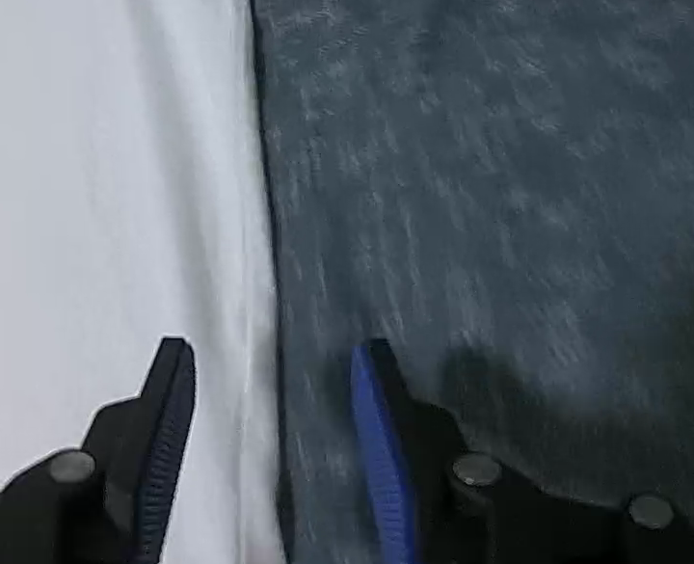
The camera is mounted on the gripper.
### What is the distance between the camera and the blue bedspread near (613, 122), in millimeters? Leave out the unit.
128

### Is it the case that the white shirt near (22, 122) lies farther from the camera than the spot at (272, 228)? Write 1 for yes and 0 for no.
1

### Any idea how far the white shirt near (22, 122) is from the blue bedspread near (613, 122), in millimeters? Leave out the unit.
200

